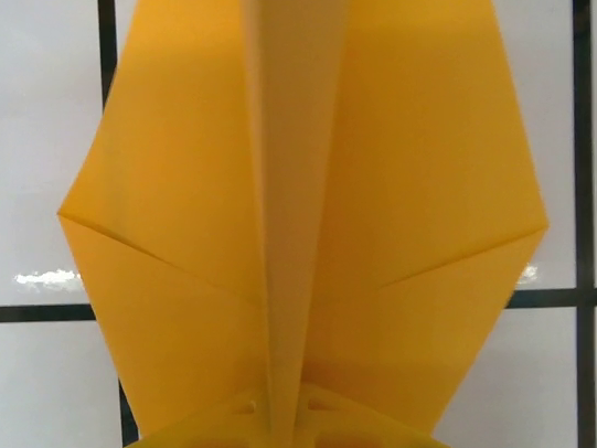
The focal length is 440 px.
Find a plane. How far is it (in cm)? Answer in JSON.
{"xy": [383, 200], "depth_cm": 8.9}
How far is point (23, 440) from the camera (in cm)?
10.1
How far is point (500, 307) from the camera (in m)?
0.090
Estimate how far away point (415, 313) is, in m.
0.090
